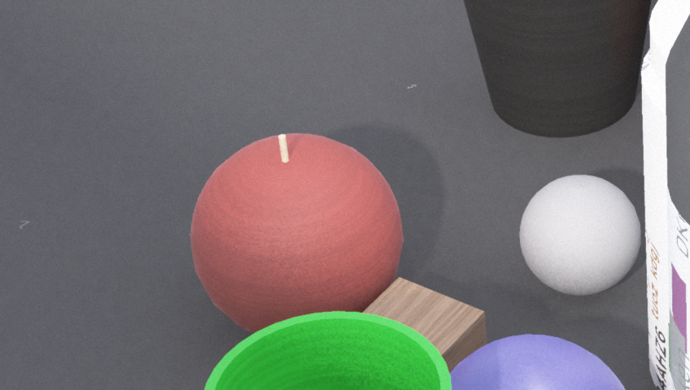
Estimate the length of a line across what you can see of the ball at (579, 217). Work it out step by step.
Actual size: about 4.2 cm
Opposite edges: (579, 175), (579, 295)
Size in pixels = 295 - 175 = 120 px
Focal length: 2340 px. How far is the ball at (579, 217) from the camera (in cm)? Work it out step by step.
Distance = focal length * actual size / size in pixels = 2340 * 4.2 / 120 = 81.9 cm
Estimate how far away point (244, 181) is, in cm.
79.9
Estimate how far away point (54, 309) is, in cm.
86.0
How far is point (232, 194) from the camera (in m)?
0.799
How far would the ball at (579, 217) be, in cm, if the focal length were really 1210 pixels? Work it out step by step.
Distance = focal length * actual size / size in pixels = 1210 * 4.2 / 120 = 42.4 cm
